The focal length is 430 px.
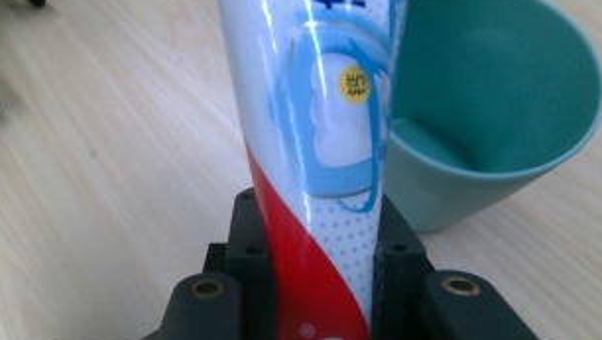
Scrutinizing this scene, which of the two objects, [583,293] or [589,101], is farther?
[583,293]

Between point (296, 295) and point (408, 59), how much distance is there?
16.7 cm

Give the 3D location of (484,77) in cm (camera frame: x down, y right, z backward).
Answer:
(-4.3, 8.6, -21.2)

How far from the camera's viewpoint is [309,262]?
0.252 ft

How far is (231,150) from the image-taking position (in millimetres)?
266

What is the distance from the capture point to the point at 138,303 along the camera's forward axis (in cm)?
22.7

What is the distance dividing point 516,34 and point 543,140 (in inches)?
1.79

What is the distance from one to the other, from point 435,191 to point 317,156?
0.346 feet

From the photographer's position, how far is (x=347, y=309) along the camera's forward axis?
0.078 m

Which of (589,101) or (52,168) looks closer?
(589,101)

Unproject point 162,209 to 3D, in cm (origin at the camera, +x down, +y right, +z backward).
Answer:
(2.4, -8.3, -25.0)

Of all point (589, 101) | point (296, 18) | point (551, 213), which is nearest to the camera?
point (296, 18)

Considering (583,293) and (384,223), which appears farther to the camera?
(583,293)

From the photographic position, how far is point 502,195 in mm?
169

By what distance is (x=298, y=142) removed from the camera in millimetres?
75

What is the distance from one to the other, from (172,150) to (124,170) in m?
0.032

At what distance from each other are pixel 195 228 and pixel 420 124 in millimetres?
147

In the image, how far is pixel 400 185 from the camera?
7.06 inches

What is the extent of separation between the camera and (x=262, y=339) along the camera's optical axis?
3.10 inches

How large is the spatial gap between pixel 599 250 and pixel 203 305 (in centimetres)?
24.5

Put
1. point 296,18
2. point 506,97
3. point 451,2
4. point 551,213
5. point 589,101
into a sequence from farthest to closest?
point 551,213
point 506,97
point 451,2
point 589,101
point 296,18

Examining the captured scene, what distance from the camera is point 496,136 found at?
22.6 cm

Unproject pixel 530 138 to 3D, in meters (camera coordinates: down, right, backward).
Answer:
(-0.014, 0.101, -0.198)
